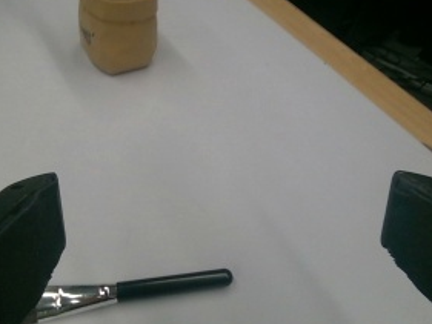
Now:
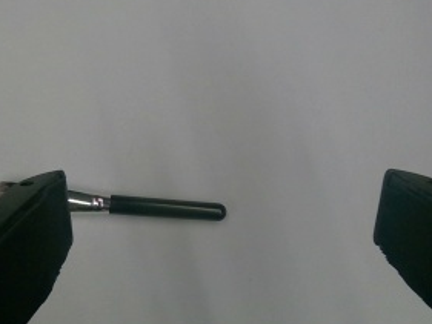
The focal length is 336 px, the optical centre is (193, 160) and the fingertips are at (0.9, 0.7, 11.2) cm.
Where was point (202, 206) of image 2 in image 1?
[208, 274]
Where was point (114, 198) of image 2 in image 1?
[120, 284]
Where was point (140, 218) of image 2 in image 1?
[148, 301]
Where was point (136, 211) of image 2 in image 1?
[143, 293]
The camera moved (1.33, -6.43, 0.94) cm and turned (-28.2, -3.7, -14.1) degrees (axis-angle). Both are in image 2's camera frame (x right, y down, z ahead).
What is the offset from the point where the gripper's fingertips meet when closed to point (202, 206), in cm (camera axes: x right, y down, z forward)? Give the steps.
Same point in image 1: (208, 274)
Lens distortion: small
Corrected for the turn = (208, 274) rotated by (28.2, 3.7, 14.1) degrees = (222, 109)
Shift in y = 109 − 206 = -97 px
Pixels from centre = 109 − 160 = -51 px
Depth = (focal length × move down − pixels from centre × move ahead) / shift = (336 × (-6.43) − (-51) × 0.94) / (-97) = (-2160.48 − (-47.94)) / (-97) = -2112.54 / (-97) = 21.8 cm
Right of the camera = (x − centre x) × depth / focal length = (202 − 193) × 21.8 / 336 = 0.6 cm
Down from the camera = (y − centre y) × depth / focal length = (206 − 160) × 21.8 / 336 = 3.0 cm
Offset = (right, down, depth) − fingertips = (0.6, 3.0, 21.8) − (0.9, 0.7, 11.2) = (-0.3, 2.3, 10.6) cm
Between the fingers? no
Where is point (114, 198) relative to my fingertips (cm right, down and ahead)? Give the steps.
Same point in image 1: (120, 284)
Lens distortion: small
Corrected for the turn = (120, 284) rotated by (28.2, 3.7, 14.1) degrees = (139, 97)
Shift in y = 97 − 198 = -101 px
Pixels from centre = 97 − 160 = -63 px
Depth = (focal length × move down − pixels from centre × move ahead) / shift = (336 × (-6.43) − (-63) × 0.94) / (-101) = (-2160.48 − (-59.22)) / (-101) = -2101.26 / (-101) = 20.8 cm
Right of the camera = (x − centre x) × depth / focal length = (114 − 193) × 20.8 / 336 = -4.9 cm
Down from the camera = (y − centre y) × depth / focal length = (198 − 160) × 20.8 / 336 = 2.4 cm
Offset = (right, down, depth) − fingertips = (-4.9, 2.4, 20.8) − (0.9, 0.7, 11.2) = (-5.8, 1.7, 9.6) cm
Between the fingers? no
